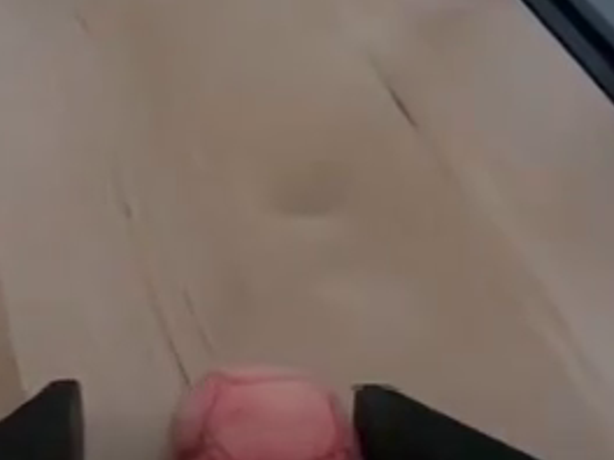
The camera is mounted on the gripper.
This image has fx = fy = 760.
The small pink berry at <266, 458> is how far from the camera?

9.7 cm

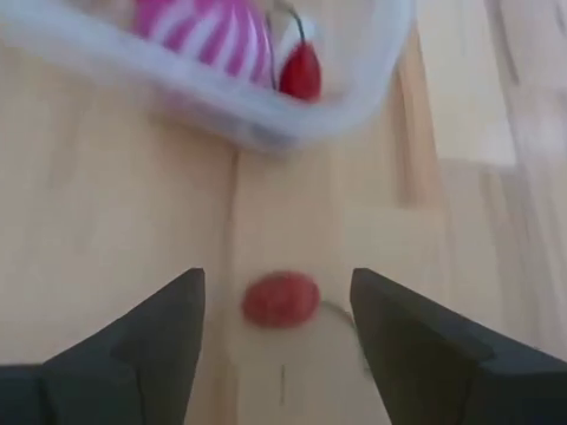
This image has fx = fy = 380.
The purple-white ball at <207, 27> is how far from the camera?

12.6 cm

